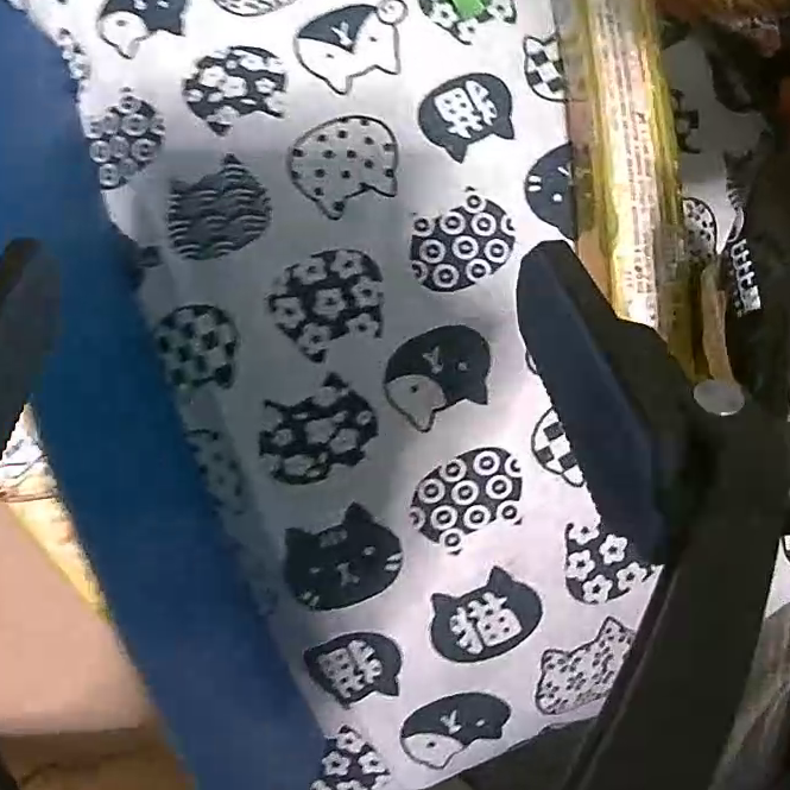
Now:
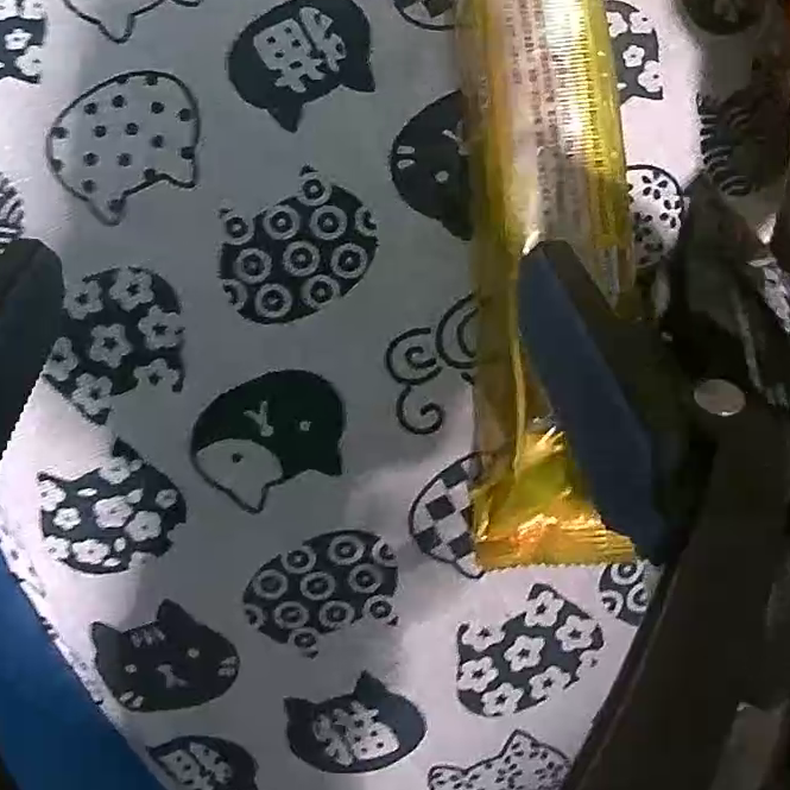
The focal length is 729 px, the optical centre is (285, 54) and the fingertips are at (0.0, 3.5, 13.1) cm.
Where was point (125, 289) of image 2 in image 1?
[342, 264]
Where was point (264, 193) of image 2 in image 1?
[441, 202]
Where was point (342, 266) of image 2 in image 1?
[492, 254]
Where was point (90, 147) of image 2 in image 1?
[320, 165]
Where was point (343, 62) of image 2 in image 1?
[494, 119]
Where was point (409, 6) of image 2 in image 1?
[537, 85]
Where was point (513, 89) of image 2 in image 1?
[613, 145]
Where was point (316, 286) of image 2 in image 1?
[475, 267]
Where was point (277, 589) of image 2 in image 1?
[435, 495]
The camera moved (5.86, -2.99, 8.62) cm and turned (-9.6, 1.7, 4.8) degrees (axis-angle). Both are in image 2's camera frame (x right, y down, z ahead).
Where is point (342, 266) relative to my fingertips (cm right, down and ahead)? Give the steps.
Match in image 1: (492, 254)
Lens distortion: large, but it has little effect on this depth
Corrected for the turn = (492, 254) rotated by (9.6, -1.7, -4.8) degrees = (474, 110)
Disparity in y = 110 - 266 = -156 px
Pixels from centre = 110 - 54 = 56 px
Depth = (focal length · move down - pixels from centre · move ahead) / disparity = (729 · (-2.99) - 56 · 8.62) / (-156) = (-2179.71 - 482.72) / (-156) = -2662.43 / (-156) = 17.1 cm
Right of the camera ≈ 1.4 cm
Down from the camera ≈ 5.2 cm
From the fingertips = (right, down, depth) - fingertips = (1.4, 5.2, 17.1) - (0.0, 3.5, 13.1) = (1.4, 1.7, 4.0) cm
Is that point where the fingertips would close? no
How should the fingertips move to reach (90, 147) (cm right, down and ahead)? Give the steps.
Match in image 1: (320, 165)
Lens distortion: small
Corrected for the turn = (320, 165) rotated by (9.6, -1.7, -4.8) degrees = (302, 40)
Disparity in x = 302 - 90 = 212 px
Pixels from centre = 302 - 285 = 17 px
Depth = (focal length · move right - pixels from centre · move ahead) / disparity = (729 · 5.86 - 17 · 8.62) / 212 = (4271.94 - 146.54) / 212 = 4125.4 / 212 = 19.5 cm
Right of the camera ≈ -5.3 cm
Down from the camera ≈ 2.6 cm
From the fingertips = (right, down, depth) - fingertips = (-5.3, 2.6, 19.5) - (0.0, 3.5, 13.1) = (-5.3, -0.9, 6.4) cm
Is that point where the fingertips would close? no
